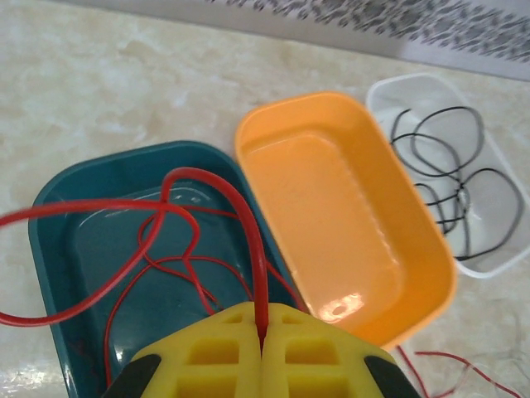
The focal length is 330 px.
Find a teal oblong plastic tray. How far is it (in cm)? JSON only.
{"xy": [78, 249], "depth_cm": 27.5}
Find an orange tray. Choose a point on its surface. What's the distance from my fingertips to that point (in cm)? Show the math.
Where the fingertips would meet: at (262, 320), depth ~ 9.4 cm
Orange tray: at (367, 254), depth ~ 36.1 cm
Ahead = object depth - fingertip depth = 36.1 - 9.4 = 26.7 cm
Right of the fingertips ~ 11.9 cm
Down from the fingertips ~ 2.5 cm
Straight-line distance = sqrt(ahead**2 + right**2 + down**2) = sqrt(26.7**2 + 11.9**2 + 2.5**2) = 29.3 cm
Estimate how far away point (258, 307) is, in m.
0.080
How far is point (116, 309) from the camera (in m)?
0.270
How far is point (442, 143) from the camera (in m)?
0.447
